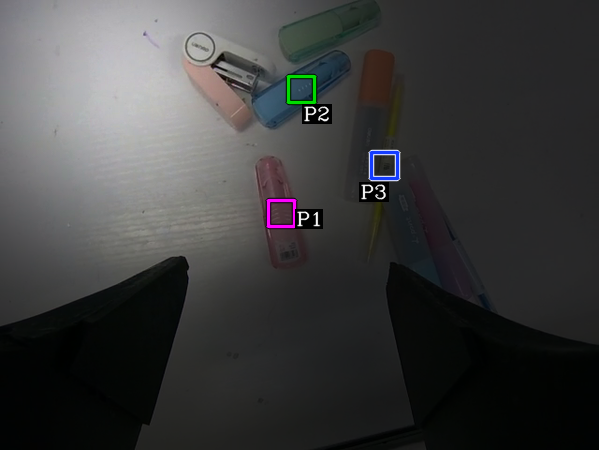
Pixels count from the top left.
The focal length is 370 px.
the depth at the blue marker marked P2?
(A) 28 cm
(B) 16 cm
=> (A) 28 cm
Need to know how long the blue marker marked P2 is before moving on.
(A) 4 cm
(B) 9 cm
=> (B) 9 cm
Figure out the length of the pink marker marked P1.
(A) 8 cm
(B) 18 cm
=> (A) 8 cm
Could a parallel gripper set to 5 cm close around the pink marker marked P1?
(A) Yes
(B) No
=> (A) Yes
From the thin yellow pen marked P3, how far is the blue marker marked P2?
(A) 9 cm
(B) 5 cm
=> (A) 9 cm
